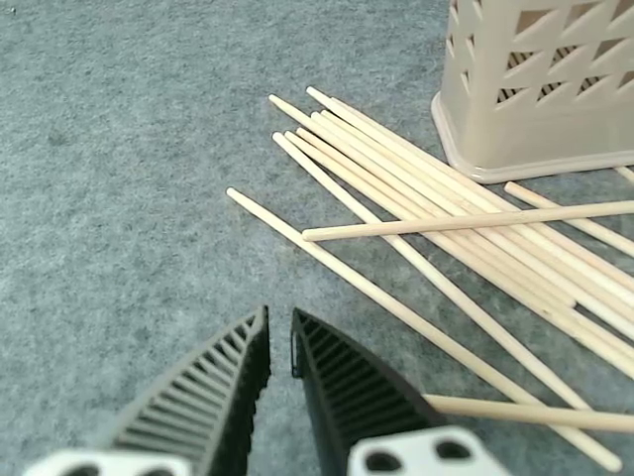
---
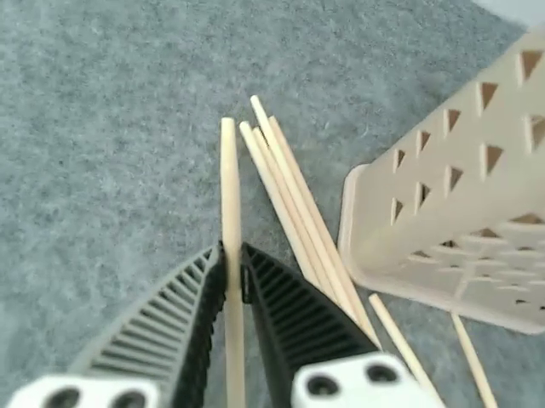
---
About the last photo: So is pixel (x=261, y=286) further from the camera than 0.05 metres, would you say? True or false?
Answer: true
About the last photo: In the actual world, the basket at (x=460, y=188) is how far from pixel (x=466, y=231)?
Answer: 0.015 metres
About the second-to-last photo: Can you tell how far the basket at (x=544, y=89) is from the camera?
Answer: 0.182 metres
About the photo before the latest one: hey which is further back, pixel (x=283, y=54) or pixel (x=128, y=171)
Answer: pixel (x=283, y=54)
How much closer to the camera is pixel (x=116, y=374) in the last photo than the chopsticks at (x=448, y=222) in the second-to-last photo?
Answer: 0.117 metres
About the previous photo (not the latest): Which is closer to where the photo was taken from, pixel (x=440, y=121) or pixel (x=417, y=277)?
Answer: pixel (x=417, y=277)
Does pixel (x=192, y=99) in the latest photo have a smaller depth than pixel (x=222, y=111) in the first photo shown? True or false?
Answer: true
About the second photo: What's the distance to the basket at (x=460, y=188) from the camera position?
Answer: 0.125 metres
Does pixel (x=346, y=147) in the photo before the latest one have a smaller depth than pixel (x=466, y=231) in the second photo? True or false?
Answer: false
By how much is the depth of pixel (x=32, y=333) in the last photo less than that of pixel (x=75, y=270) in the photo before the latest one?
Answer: 0.064 metres
